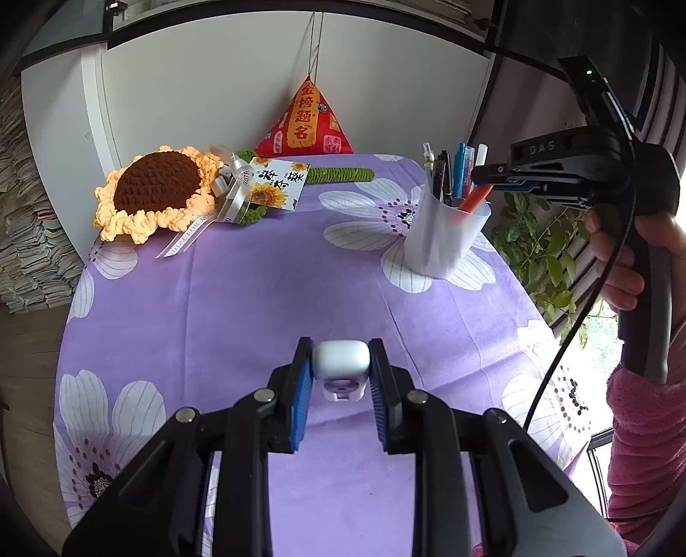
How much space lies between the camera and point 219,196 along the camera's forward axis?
0.300 m

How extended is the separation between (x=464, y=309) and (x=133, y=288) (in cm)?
37.0

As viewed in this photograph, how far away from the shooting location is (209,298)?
234 millimetres

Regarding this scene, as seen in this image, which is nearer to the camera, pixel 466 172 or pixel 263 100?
pixel 466 172

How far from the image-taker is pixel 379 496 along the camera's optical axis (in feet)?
0.473

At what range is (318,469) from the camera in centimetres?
15.5

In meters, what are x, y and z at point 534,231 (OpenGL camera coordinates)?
(0.407, 0.103, -0.451)

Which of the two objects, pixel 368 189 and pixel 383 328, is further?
pixel 368 189

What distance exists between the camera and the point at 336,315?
0.797ft

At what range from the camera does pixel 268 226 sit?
0.307 m

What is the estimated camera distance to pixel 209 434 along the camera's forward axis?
0.061m

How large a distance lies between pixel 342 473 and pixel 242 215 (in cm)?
27.4

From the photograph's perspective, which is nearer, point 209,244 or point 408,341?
point 408,341

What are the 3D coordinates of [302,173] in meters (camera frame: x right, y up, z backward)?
(-0.060, 0.150, -0.349)

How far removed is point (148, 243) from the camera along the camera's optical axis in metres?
0.266

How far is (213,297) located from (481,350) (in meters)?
0.272

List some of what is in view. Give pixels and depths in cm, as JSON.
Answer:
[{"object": "white correction-tape dispenser", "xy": [340, 364], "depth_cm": 10.2}, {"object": "white pen cup", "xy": [446, 234], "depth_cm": 24.1}, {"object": "orange-red pen", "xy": [474, 199], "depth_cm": 21.4}]

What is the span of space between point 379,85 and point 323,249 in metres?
0.533
